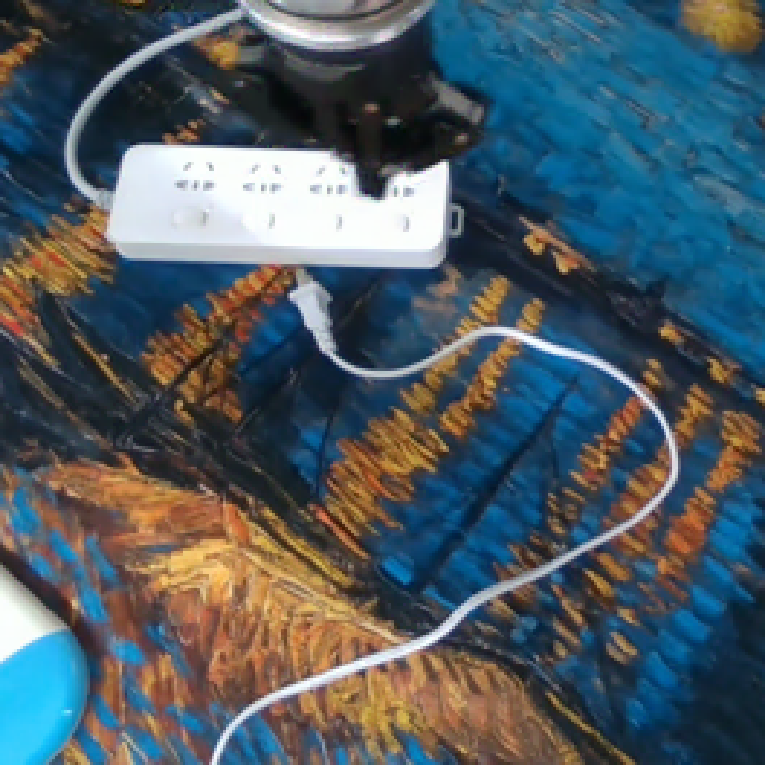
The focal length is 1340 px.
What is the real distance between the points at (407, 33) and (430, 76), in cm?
4.9
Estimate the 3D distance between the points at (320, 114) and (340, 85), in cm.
6.5
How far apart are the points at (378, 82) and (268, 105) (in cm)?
9.6
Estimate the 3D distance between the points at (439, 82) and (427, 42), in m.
0.030
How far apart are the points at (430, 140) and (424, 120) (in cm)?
2.6
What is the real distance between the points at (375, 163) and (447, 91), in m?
0.069
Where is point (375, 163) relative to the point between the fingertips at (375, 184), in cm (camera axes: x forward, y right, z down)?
-4.4, 0.6, -0.8
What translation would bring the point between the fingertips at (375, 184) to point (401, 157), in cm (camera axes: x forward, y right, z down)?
-5.6, 2.1, -1.0
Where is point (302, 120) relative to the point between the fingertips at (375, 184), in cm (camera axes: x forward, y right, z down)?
-5.4, -2.8, -2.9
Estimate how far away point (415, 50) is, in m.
0.575
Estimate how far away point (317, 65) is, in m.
0.556
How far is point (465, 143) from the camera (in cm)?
62.0
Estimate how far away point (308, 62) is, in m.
0.556
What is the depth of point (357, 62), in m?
0.554
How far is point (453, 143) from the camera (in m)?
0.623
